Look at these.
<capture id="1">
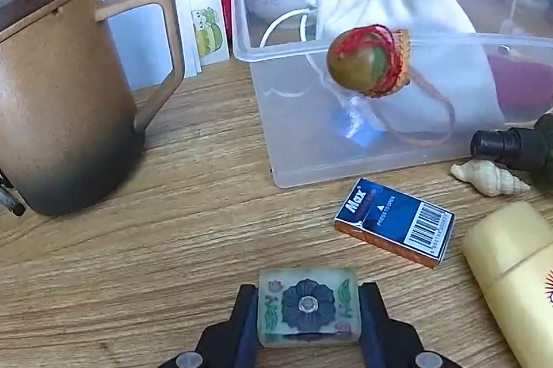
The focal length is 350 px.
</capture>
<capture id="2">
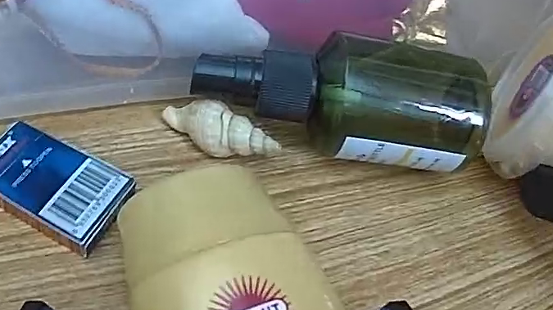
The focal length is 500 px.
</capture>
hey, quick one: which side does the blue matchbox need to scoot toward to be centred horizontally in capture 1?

left

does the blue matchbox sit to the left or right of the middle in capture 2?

left

